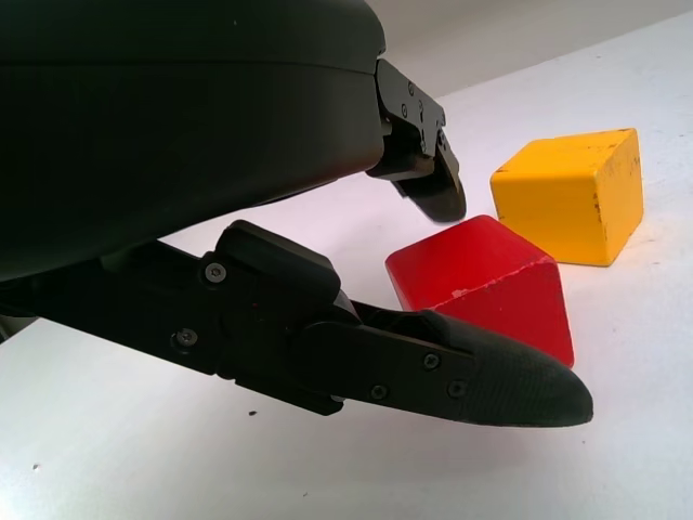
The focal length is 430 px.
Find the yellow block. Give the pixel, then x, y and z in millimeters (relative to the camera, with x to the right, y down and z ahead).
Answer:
[569, 195], at (89, -24, 167)

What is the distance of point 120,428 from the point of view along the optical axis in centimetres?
22.5

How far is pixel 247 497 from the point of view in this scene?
0.154 m

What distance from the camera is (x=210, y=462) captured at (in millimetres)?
177

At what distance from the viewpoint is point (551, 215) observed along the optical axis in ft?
0.581

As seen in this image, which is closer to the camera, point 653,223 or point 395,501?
point 395,501

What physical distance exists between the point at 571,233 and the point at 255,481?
160 mm

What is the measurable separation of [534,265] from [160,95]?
110 mm

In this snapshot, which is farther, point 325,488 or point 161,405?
point 161,405

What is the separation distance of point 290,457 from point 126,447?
10.1 cm

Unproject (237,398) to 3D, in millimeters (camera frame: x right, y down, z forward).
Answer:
(-53, 70, 207)

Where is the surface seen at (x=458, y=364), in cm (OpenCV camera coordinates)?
(2.2, 2.2, 8.4)

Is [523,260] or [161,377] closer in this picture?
[523,260]

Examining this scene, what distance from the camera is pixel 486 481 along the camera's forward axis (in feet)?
0.407

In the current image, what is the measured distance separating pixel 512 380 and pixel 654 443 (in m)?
0.062

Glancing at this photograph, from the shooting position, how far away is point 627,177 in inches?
6.91

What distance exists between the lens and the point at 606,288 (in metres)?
0.169

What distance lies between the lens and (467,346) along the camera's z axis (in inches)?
3.38
